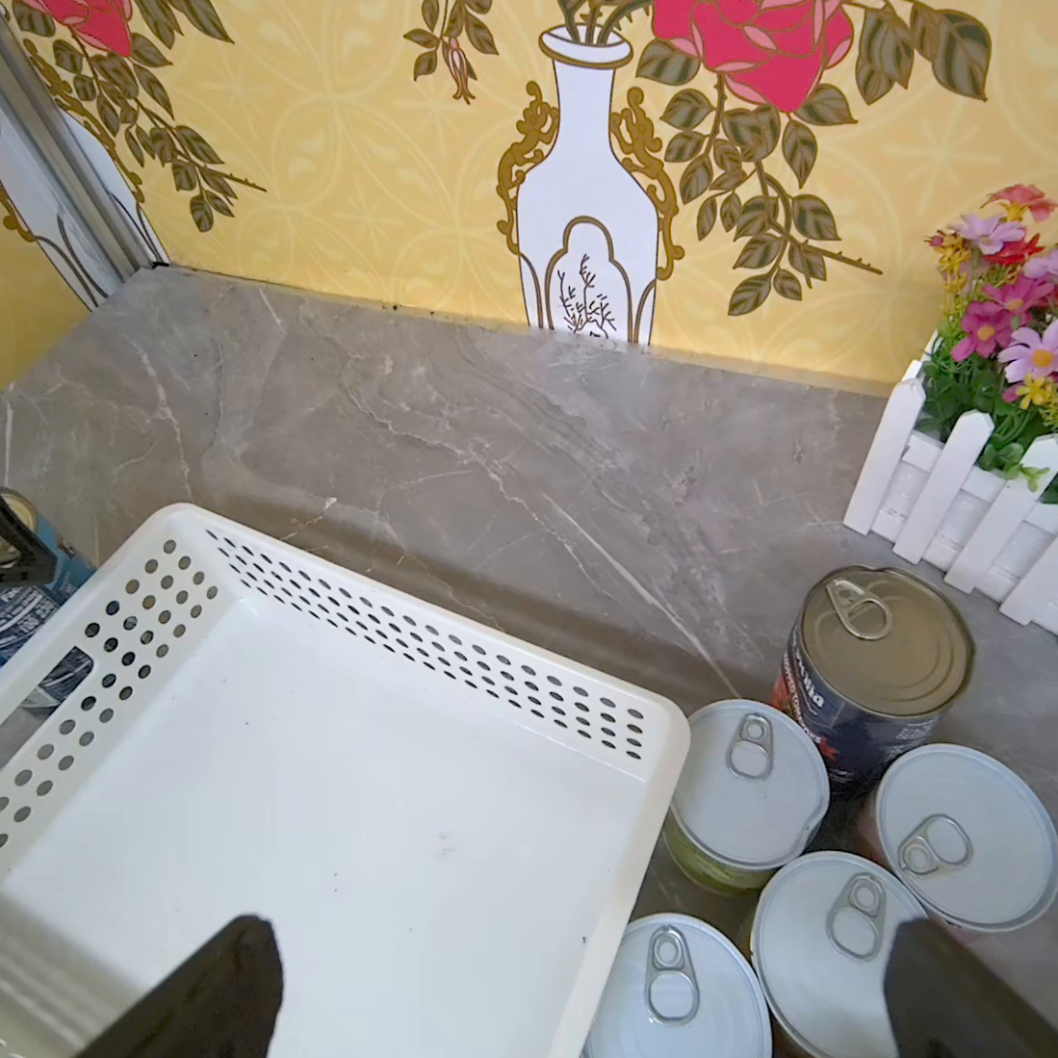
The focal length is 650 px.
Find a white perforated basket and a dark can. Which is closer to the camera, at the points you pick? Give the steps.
White perforated basket: pixel (322, 760), depth ≈ 38.5 cm
Dark can: pixel (881, 643), depth ≈ 28.6 cm
Comparison: 28.6 < 38.5
Answer: dark can
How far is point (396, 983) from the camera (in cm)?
32.1
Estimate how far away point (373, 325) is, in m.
0.618
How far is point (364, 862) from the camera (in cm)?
35.3
